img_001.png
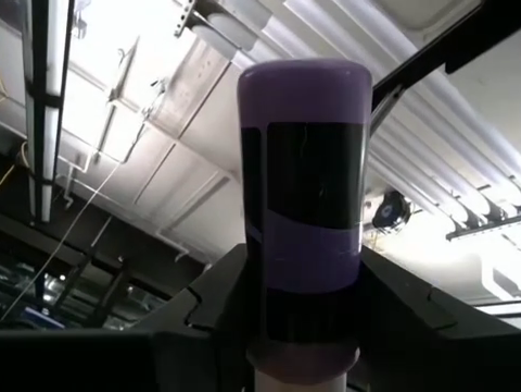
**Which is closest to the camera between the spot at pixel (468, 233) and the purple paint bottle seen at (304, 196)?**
the purple paint bottle seen at (304, 196)

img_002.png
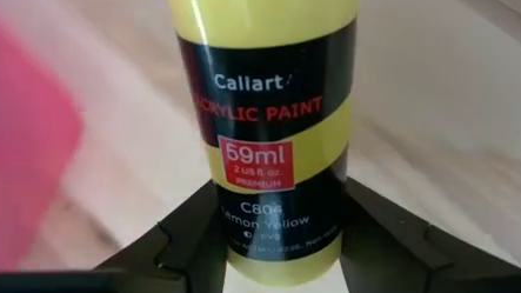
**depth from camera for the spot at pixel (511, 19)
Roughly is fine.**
4 in

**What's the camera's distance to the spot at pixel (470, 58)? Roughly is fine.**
4 in

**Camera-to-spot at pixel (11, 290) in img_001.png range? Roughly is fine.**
164 in

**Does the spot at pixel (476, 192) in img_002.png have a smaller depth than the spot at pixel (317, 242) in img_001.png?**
no

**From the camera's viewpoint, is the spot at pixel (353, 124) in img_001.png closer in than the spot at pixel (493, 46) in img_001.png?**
yes

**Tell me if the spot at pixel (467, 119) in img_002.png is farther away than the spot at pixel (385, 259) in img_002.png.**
yes

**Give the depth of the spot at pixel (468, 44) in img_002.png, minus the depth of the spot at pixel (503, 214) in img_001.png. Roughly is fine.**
-78 in

